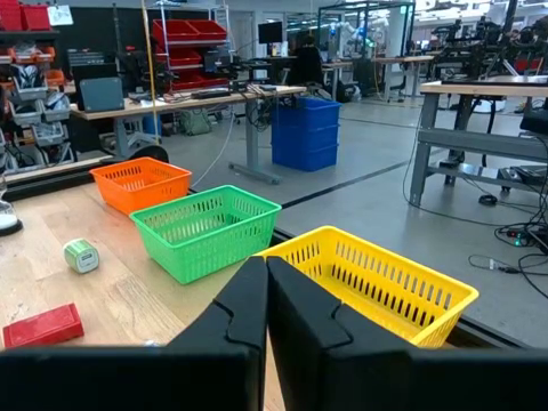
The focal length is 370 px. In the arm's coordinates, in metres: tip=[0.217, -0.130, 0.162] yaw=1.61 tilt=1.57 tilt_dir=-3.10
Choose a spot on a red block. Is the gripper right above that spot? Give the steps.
Red block: pixel (43, 325)
Where the gripper would land: below the picture
Gap right in the picture ≈ -0.181 m
Gap up in the picture ≈ 0.171 m
Picture right, in the arm's axes = (cos(yaw), sin(yaw)) = (cos(1.61), sin(1.61)) = (-0.039, 0.999)
Picture up, in the arm's axes = (-sin(yaw), cos(yaw)) = (-0.999, -0.039)
Move = gap right × picture right + gap up × picture up = -0.181 × (-0.039, 0.999) + 0.171 × (-0.999, -0.039) = (-0.164, -0.187) m
New position = tip + move = (0.217, -0.130) + (-0.164, -0.187) = (0.053, -0.317) m
Distance to move = √((-0.164)² + (-0.187)²) = 0.249 m
Lined up (within 0.02 m)? 0.249 ≥ 0.02, so no
